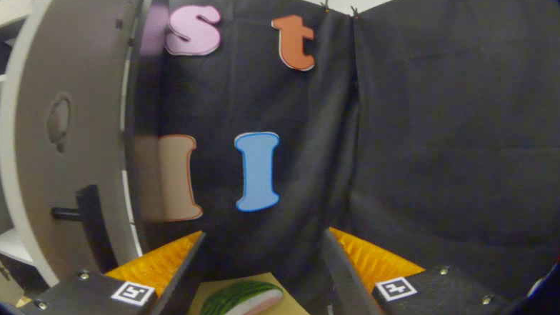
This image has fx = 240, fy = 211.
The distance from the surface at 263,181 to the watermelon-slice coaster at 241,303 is 49.2cm.
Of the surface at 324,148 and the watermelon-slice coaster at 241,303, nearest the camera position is the watermelon-slice coaster at 241,303.
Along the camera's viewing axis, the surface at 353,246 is 12.4cm out.
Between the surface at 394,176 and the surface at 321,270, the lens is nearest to the surface at 394,176.
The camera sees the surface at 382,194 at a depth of 86.3cm.
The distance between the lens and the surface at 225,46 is 70.6cm.
